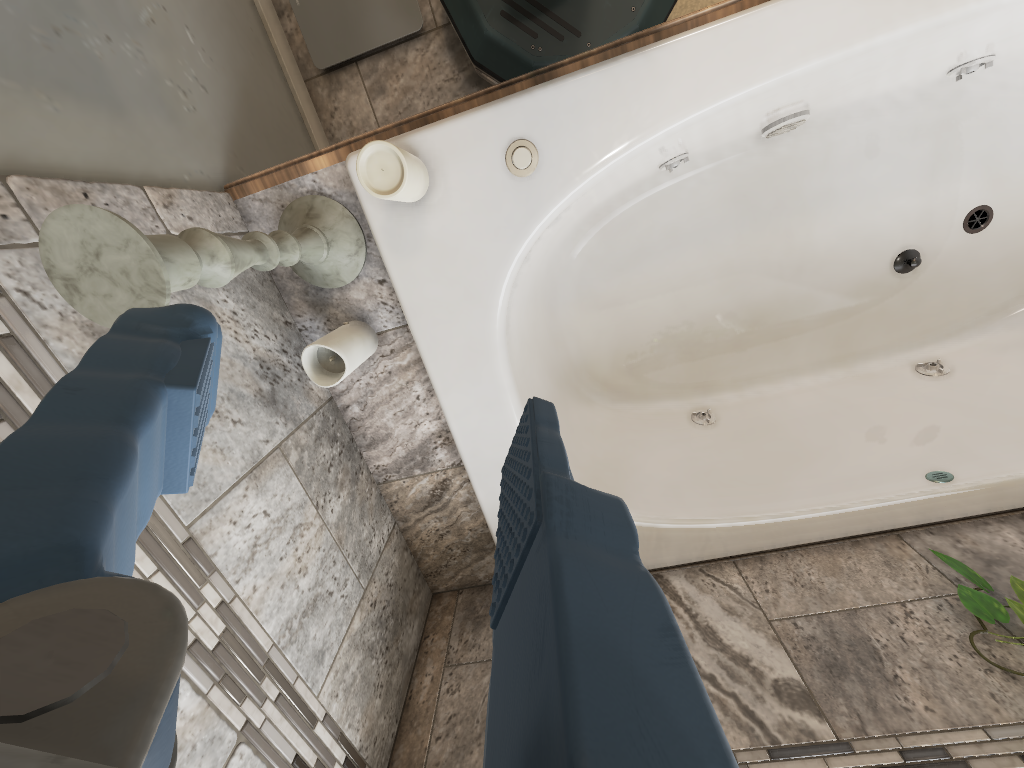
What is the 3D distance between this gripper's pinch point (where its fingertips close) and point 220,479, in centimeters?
56.6

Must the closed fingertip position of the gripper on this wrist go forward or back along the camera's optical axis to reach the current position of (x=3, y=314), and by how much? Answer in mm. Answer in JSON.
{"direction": "forward", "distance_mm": 218}

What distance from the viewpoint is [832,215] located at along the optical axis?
3.290 feet

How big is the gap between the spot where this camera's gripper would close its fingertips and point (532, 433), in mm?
33

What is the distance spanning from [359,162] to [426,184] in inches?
4.68

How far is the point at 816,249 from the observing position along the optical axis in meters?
1.036

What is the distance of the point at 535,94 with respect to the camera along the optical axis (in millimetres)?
563

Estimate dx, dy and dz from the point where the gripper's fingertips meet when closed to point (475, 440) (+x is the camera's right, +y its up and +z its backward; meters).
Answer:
(-0.074, -0.096, -0.650)

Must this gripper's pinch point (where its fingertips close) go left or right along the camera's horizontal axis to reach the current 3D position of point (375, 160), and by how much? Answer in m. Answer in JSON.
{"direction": "left", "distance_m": 0.177}

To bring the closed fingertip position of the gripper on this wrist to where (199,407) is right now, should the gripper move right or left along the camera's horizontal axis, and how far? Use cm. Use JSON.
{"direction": "left", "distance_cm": 7.0}

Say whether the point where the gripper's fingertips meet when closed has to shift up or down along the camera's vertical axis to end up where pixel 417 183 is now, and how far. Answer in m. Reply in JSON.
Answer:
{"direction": "up", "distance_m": 0.302}

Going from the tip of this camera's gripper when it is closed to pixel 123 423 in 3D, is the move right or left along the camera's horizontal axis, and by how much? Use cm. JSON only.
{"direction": "left", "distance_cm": 6.5}

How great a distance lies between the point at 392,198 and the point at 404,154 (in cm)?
5.6

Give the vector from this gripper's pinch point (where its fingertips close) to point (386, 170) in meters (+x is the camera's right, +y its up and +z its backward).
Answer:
(-0.165, 0.297, -0.370)

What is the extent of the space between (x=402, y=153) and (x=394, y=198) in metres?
0.055

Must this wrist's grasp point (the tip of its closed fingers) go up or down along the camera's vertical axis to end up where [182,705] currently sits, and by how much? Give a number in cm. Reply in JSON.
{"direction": "down", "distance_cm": 33.0}

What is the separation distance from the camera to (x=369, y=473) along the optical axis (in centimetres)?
88.8

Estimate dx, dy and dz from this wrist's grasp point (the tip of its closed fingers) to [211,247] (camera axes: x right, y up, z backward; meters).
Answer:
(-0.332, 0.169, -0.289)

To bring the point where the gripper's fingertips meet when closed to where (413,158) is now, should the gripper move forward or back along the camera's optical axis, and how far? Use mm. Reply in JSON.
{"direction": "forward", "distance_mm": 407}

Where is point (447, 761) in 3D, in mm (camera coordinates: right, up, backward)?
(-115, -671, -697)
